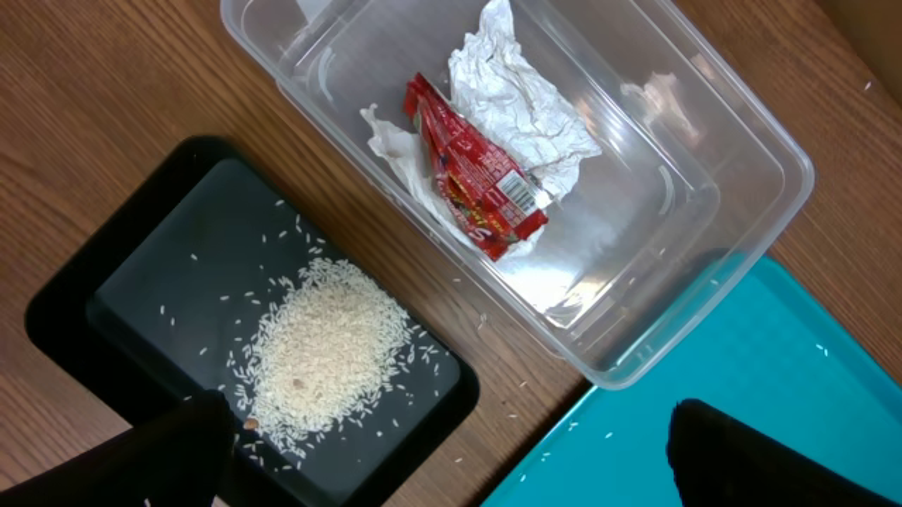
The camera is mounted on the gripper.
Centering the tool tip on the black tray located at (176,254) calls for a sideways translation of 206 millimeters left.
The distance from the camera to the red wrapper located at (486,189) comes out to 315 millimeters.
The red wrapper located at (486,189) is positioned to the gripper's right.
The black tray located at (176,254) lies at roughly 340 millimeters from the camera.
